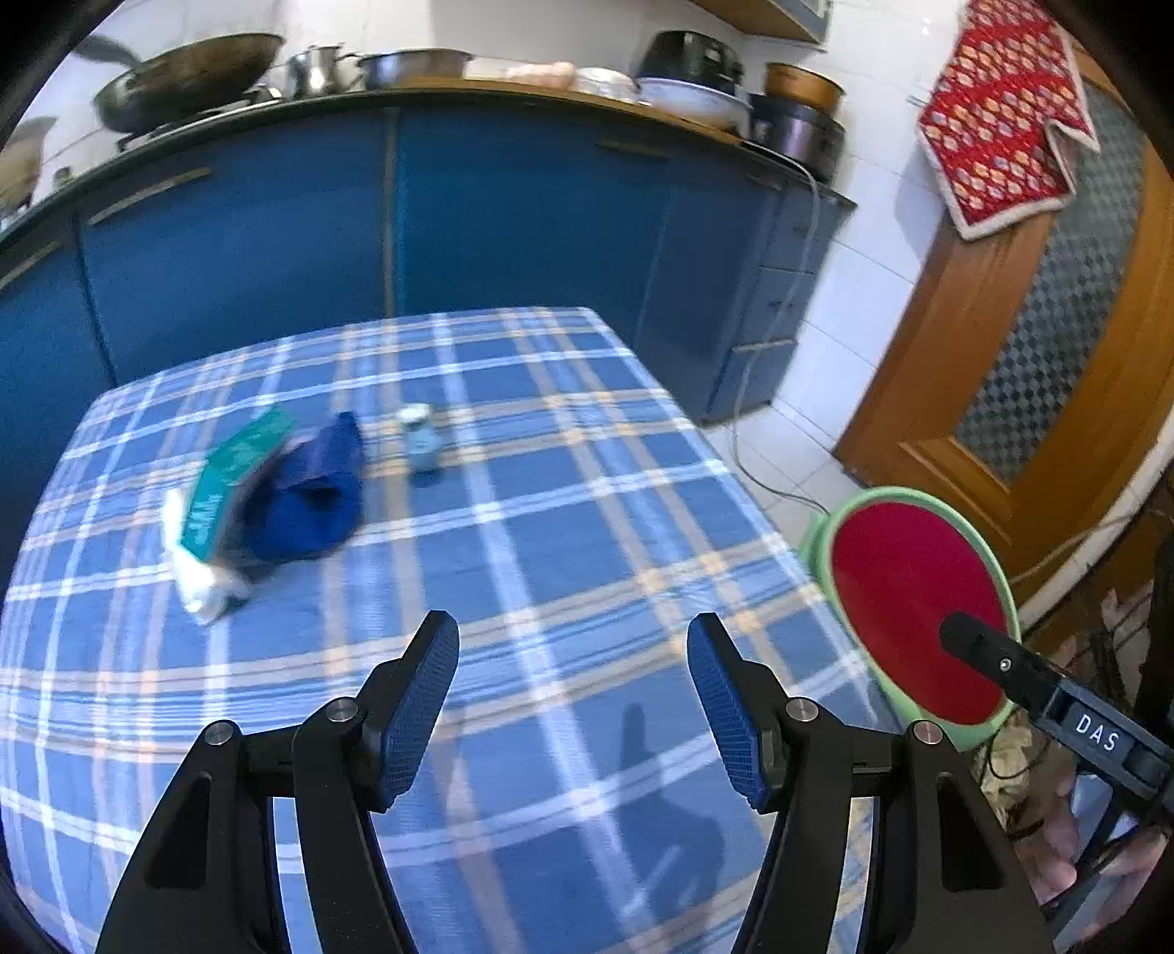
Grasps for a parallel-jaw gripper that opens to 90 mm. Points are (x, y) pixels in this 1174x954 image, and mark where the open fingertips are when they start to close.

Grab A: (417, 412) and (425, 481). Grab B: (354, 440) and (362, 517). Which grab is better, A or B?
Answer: A

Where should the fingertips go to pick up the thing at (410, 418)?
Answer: [[389, 449], [453, 437]]

